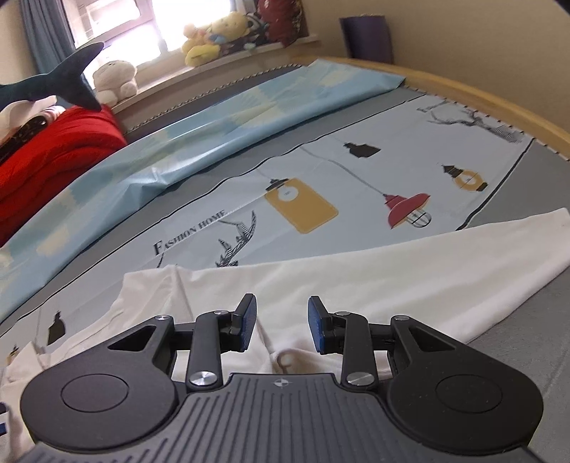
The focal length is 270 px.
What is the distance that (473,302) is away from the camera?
0.666 feet

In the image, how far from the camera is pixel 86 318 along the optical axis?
310 mm

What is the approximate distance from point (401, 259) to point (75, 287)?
1.665 ft

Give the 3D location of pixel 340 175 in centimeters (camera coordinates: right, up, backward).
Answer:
(8.8, 9.7, -39.3)

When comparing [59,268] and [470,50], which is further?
[470,50]

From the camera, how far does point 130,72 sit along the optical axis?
34.27 inches

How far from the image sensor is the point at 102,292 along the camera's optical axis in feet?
1.11

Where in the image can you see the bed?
(516, 338)

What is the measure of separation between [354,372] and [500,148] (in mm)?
536

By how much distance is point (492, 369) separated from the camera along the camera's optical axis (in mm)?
49

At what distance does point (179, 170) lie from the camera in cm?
49.2

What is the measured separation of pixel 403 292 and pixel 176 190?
43.0 centimetres

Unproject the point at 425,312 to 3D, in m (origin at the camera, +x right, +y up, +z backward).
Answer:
(0.133, -0.068, -0.218)

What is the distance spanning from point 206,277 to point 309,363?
169mm

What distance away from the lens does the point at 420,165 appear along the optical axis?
37.1cm

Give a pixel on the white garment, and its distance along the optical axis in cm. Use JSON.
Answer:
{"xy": [356, 281], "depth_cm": 26.4}

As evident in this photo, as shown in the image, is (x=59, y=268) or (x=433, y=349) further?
(x=59, y=268)

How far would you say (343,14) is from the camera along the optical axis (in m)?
0.95

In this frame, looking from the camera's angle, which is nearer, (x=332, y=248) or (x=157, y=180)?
(x=332, y=248)
